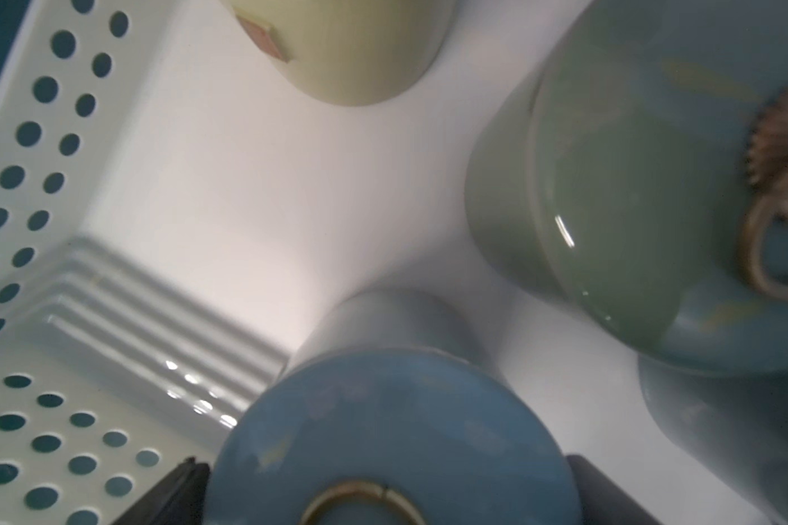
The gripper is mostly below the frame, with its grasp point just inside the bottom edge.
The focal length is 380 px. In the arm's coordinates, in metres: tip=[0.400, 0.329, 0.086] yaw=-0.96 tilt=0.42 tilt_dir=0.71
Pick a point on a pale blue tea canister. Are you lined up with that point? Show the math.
Pale blue tea canister: pixel (394, 502)
Where the gripper would land: (393, 494)
Offset right in the image ~ 0.000 m
Offset up in the image ~ 0.016 m, ignoring height (the point only appears below the landing spot because of the viewpoint)
Image right, in the arm's axes = (cos(yaw), sin(yaw)) = (cos(-0.96), sin(-0.96)) = (0.574, -0.819)
Image up, in the arm's axes = (-sin(yaw), cos(yaw)) = (0.819, 0.574)
Move = offset right * image right + offset up * image up = 0.000 * (0.574, -0.819) + 0.016 * (0.819, 0.574) = (0.013, 0.009) m
Goal = tip + move = (0.400, 0.329) + (0.013, 0.009) = (0.413, 0.338) m
Length of the move = sqrt(0.013**2 + 0.009**2) = 0.016 m
Lined up (within 0.02 m)? 0.016 < 0.02, so yes
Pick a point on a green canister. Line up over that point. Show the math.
Green canister: pixel (346, 18)
Where the gripper would land: (393, 494)
Offset right in the image ~ -0.012 m
Offset up in the image ~ 0.105 m
Image right, in the arm's axes = (cos(yaw), sin(yaw)) = (cos(-0.96), sin(-0.96)) = (0.574, -0.819)
Image up, in the arm's axes = (-sin(yaw), cos(yaw)) = (0.819, 0.574)
Move = offset right * image right + offset up * image up = -0.012 * (0.574, -0.819) + 0.105 * (0.819, 0.574) = (0.079, 0.070) m
Goal = tip + move = (0.400, 0.329) + (0.079, 0.070) = (0.479, 0.399) m
Length of the move = sqrt(0.079**2 + 0.070**2) = 0.106 m
Already lined up (within 0.02 m)? 0.106 >= 0.02, so no
